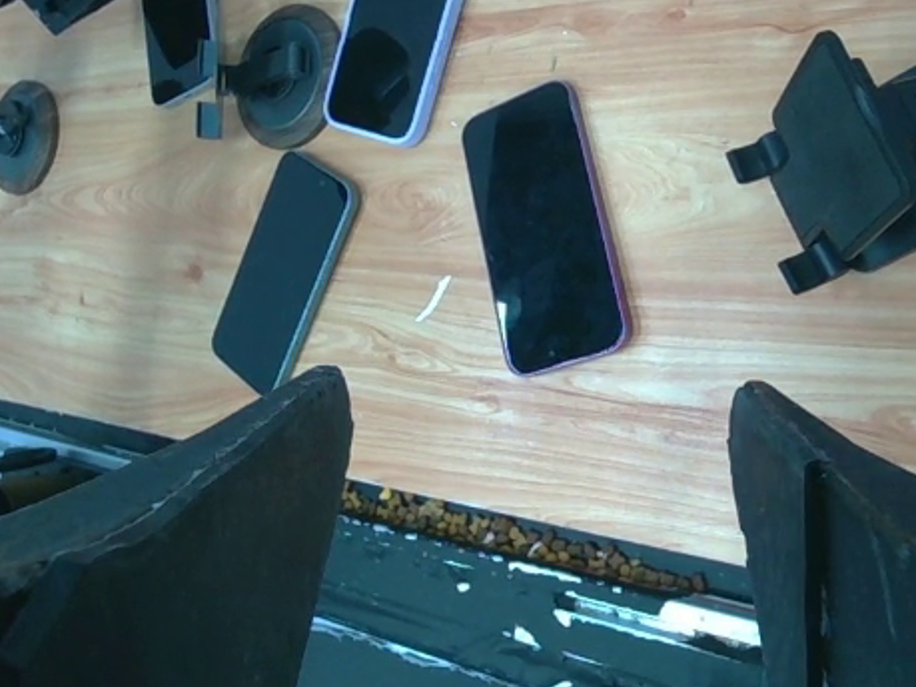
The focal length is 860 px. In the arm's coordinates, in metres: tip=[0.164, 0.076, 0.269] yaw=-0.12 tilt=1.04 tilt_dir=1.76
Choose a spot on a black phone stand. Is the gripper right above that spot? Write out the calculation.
Black phone stand: pixel (893, 160)
Where the gripper would land: (834, 369)
Gap right in the image ≈ 0.040 m
Gap up in the image ≈ 0.069 m
Image right, in the arm's axes = (cos(yaw), sin(yaw)) = (cos(-0.12), sin(-0.12)) = (0.993, -0.120)
Image up, in the arm's axes = (-sin(yaw), cos(yaw)) = (0.120, 0.993)
Move = gap right * image right + gap up * image up = 0.040 * (0.993, -0.120) + 0.069 * (0.120, 0.993) = (0.048, 0.064) m
New position = tip + move = (0.164, 0.076) + (0.048, 0.064) = (0.212, 0.140) m
Distance to move = sqrt(0.048^2 + 0.064^2) = 0.080 m
Lined up (within 0.02 m)? 0.080 >= 0.02, so no
